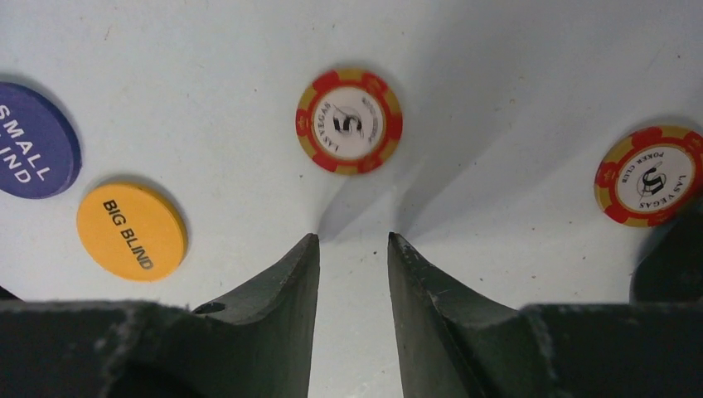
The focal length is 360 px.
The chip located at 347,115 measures 4.0 centimeters across.
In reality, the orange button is 4.8 centimeters wide.
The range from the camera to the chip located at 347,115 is 13.4 centimeters.
